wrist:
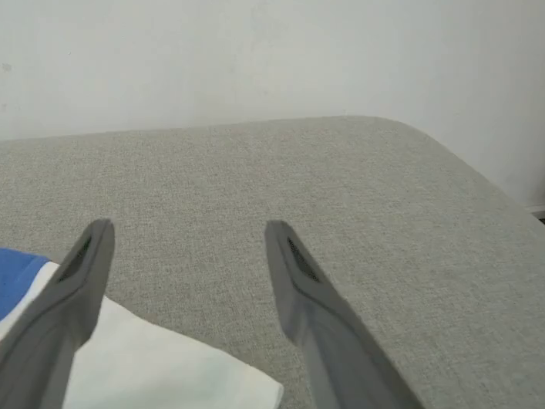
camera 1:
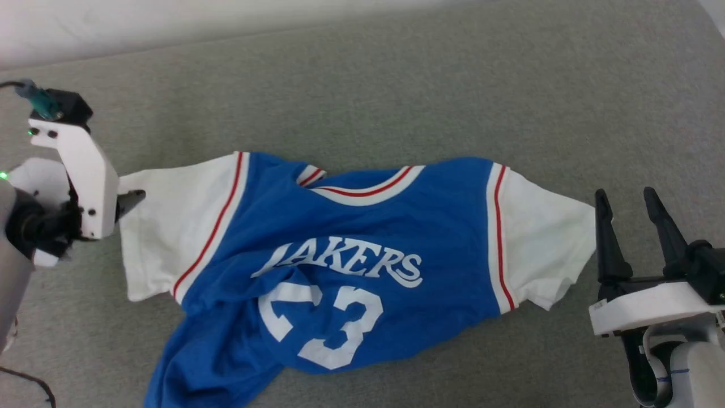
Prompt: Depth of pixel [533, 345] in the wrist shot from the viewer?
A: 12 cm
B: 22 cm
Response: B: 22 cm

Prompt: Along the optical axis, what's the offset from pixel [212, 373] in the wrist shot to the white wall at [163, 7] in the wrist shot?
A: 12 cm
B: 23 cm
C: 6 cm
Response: B: 23 cm

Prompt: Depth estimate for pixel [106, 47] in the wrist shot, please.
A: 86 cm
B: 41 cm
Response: B: 41 cm

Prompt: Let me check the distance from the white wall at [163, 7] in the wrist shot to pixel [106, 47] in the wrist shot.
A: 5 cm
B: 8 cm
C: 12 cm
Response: B: 8 cm

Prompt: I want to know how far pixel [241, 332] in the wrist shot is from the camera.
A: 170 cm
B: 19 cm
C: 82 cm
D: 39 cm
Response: B: 19 cm

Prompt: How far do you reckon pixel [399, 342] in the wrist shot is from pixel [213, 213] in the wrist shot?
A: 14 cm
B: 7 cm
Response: A: 14 cm

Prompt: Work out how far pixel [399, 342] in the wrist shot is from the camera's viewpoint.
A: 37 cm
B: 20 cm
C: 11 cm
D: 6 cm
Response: B: 20 cm

